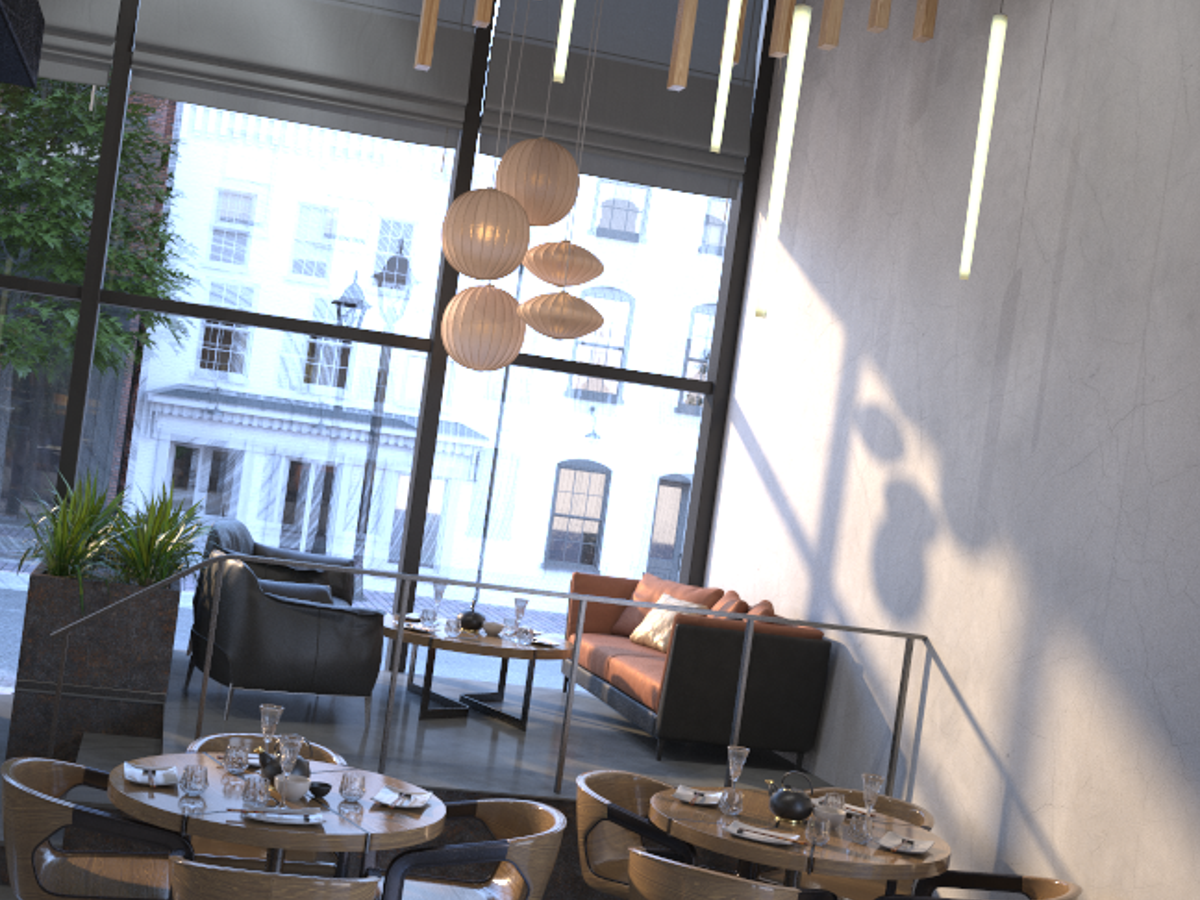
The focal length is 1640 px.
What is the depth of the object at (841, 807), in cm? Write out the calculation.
Opposite edges: (814, 813), (876, 811)
Actual size ≈ 23.8 cm
Size in the image = √((876 − 814)² + (813 − 811)²) = 62 px
Distance = focal length × actual size / size in the image = 1640 × 23.8 / 62 = 629.5 cm
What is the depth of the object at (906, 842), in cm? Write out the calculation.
Opposite edges: (878, 839), (931, 847)
Actual size ≈ 18.8 cm
Size in the image = √((931 − 878)² + (847 − 839)²) = 54 px
Distance = focal length × actual size / size in the image = 1640 × 18.8 / 54 = 571.0 cm
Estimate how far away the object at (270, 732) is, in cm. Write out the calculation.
Opposite edges: (272, 703), (270, 755)
Actual size ≈ 18.0 cm
Size in the image = √((272 − 270)² + (755 − 703)²) = 52 px
Distance = focal length × actual size / size in the image = 1640 × 18.0 / 52 = 567.7 cm
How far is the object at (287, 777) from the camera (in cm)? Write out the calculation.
Opposite edges: (291, 734), (291, 803)
Actual size ≈ 21.6 cm
Size in the image = 803 − 734 = 69 px
Distance = focal length × actual size / size in the image = 1640 × 21.6 / 69 = 513.4 cm
